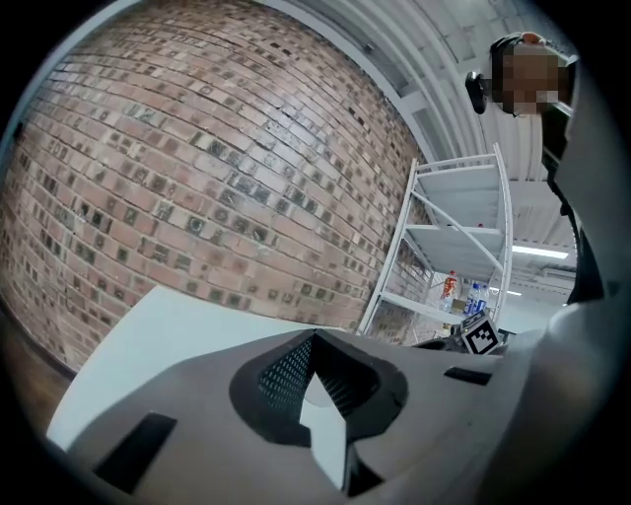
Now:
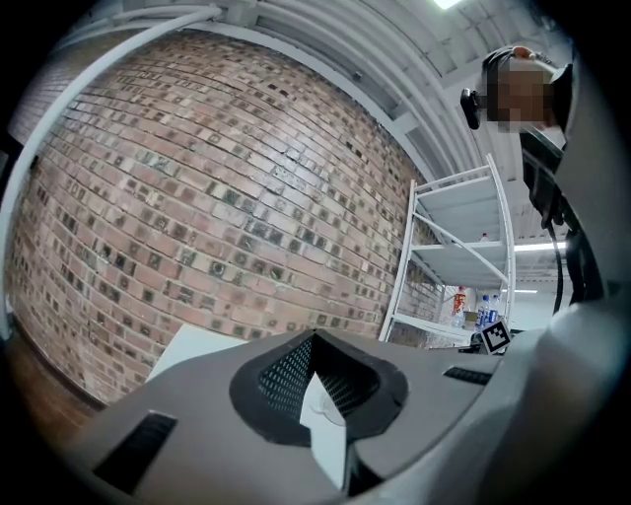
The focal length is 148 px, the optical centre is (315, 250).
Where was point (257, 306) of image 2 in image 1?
[237, 268]
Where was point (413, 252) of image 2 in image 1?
[407, 231]
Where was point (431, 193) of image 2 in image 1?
[431, 174]
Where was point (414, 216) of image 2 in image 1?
[412, 195]
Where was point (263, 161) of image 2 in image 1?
[256, 114]
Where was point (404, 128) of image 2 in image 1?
[412, 107]
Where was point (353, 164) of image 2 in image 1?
[354, 130]
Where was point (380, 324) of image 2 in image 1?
[366, 300]
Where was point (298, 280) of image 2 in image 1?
[283, 244]
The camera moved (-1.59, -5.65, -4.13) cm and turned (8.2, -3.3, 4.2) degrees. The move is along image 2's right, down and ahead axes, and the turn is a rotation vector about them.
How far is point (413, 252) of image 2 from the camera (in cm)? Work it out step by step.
Same point in image 1: (407, 231)
Lens distortion: too large to triangulate
Estimated depth ≈ 87.5 cm
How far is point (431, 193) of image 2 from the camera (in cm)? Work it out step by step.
Same point in image 1: (431, 174)
Lens distortion: too large to triangulate
Estimated depth ≈ 85.3 cm
